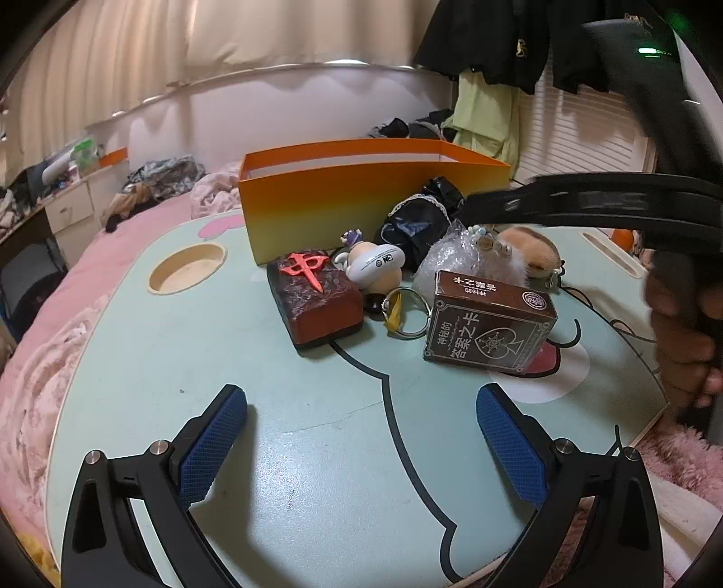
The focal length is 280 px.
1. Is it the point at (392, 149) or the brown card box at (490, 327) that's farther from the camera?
point at (392, 149)
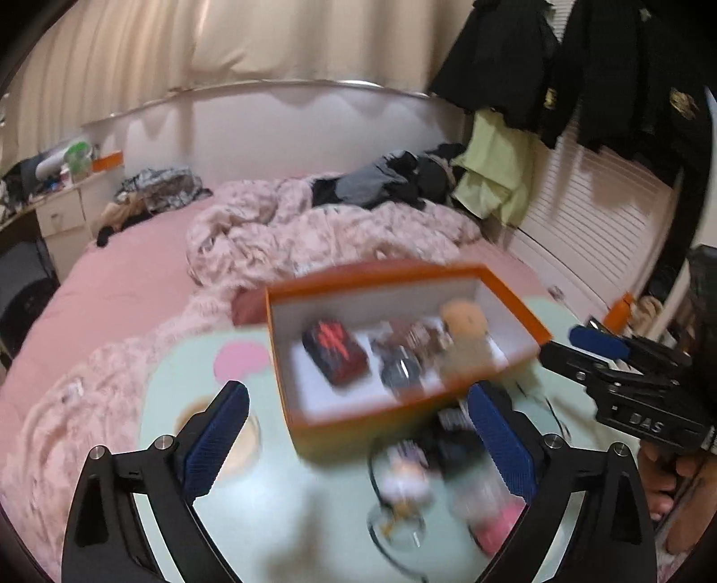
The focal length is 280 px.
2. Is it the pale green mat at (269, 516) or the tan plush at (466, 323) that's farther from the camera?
tan plush
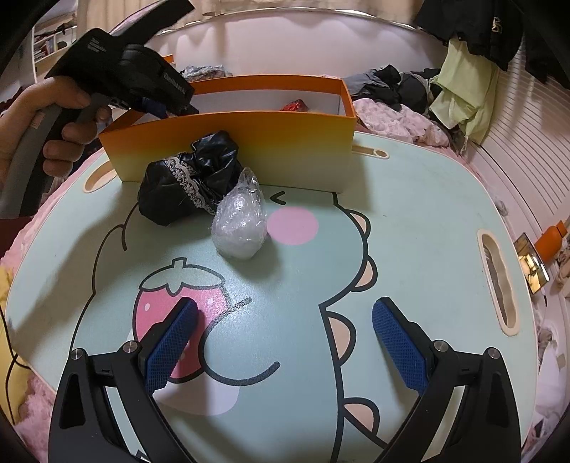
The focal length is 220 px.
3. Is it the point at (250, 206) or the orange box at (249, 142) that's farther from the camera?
orange box at (249, 142)
